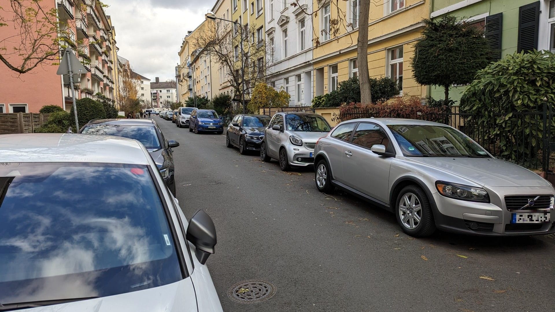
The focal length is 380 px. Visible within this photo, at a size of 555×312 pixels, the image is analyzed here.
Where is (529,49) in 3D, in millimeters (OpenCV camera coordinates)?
(7461, -3146, 11289)

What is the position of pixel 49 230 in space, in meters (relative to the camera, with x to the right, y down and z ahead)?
(-1.18, 0.39, 1.98)

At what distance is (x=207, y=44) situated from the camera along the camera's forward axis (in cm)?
2802

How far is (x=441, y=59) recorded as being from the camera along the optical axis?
11305mm

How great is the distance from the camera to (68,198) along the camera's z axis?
7.01ft

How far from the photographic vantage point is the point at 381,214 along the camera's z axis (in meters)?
6.43

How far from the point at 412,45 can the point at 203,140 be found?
11.9 metres

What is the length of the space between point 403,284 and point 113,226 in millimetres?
2917

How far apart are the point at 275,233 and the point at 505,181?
9.91 ft

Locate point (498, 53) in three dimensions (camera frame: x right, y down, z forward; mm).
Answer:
(6880, -3204, 11883)

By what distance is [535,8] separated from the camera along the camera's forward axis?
1098 centimetres

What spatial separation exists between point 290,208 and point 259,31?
32.0 metres

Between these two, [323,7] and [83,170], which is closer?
[83,170]

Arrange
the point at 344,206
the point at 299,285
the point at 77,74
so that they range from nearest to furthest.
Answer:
the point at 299,285 → the point at 344,206 → the point at 77,74

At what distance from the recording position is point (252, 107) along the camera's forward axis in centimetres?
2550

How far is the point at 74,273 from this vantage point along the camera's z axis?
181cm

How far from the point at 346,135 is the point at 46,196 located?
587 centimetres

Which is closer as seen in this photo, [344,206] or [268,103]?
[344,206]

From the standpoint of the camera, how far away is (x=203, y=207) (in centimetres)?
679

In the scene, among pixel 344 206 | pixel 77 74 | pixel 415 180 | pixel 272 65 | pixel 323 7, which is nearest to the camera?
pixel 415 180

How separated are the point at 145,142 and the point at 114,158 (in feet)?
16.5

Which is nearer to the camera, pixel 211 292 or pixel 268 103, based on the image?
pixel 211 292

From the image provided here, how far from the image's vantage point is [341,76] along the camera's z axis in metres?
21.8
